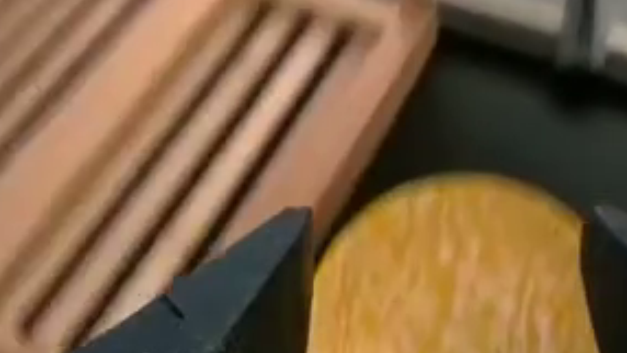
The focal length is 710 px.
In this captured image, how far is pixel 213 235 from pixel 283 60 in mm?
94

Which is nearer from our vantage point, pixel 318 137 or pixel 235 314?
pixel 235 314

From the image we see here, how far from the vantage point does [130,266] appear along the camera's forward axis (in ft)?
1.054

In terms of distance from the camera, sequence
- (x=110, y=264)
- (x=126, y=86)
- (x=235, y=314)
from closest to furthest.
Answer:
(x=235, y=314) → (x=126, y=86) → (x=110, y=264)

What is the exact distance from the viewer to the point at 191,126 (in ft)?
1.118

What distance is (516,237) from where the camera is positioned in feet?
0.874

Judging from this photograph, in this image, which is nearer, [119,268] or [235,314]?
[235,314]

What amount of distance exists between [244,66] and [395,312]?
0.487ft

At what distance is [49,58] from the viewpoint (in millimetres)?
372

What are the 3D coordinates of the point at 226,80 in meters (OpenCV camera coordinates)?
(-0.041, -0.047, 0.350)

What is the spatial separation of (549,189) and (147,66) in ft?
0.653

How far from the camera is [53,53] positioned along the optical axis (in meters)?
0.370

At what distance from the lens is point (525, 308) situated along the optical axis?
26.0 centimetres

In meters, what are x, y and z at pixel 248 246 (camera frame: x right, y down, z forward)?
(-0.008, 0.009, 0.094)

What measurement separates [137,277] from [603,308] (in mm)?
244

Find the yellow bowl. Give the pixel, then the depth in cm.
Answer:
(457,336), 25.9 cm

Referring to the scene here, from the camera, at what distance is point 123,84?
0.610ft

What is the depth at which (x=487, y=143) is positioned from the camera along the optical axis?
1.073ft
